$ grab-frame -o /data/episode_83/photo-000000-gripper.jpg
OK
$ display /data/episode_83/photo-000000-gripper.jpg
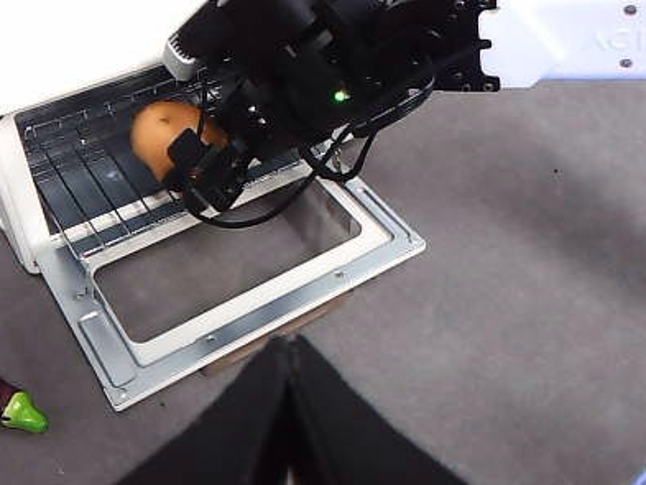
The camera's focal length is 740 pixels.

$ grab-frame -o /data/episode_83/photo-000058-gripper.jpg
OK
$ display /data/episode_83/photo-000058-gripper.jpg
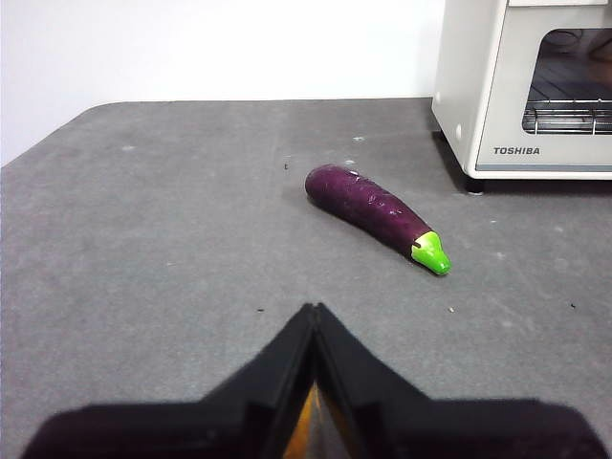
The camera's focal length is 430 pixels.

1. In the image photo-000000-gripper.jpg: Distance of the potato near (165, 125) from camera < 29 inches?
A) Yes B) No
A) Yes
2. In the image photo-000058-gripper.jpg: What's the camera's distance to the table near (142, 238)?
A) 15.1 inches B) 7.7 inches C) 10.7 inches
A) 15.1 inches
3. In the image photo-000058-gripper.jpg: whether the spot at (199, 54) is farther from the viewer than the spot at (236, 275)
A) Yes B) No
A) Yes
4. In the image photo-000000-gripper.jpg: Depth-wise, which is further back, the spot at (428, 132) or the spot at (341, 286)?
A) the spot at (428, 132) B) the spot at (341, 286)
A) the spot at (428, 132)
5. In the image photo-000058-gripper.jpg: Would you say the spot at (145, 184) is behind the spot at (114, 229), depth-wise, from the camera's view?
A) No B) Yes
B) Yes
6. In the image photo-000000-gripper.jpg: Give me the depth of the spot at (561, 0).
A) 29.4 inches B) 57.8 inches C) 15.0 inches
C) 15.0 inches
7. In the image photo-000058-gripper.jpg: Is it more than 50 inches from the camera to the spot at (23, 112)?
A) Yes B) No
B) No
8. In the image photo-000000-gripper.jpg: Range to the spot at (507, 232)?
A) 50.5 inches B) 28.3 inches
B) 28.3 inches
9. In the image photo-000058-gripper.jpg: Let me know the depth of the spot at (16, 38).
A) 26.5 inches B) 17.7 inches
A) 26.5 inches
